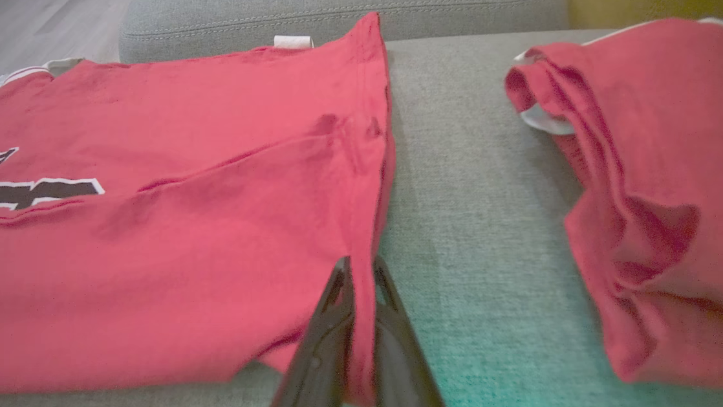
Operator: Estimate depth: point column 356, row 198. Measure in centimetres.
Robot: That's 11.5 centimetres.
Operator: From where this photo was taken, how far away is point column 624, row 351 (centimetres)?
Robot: Close to 8.3 centimetres.
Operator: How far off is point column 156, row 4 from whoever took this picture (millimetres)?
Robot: Point column 156, row 4 sits about 382 millimetres away.
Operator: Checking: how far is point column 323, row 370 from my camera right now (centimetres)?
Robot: Looks like 6.2 centimetres.
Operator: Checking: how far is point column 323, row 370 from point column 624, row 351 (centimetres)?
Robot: The distance is about 8.5 centimetres.
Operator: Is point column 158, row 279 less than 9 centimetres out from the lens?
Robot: No.
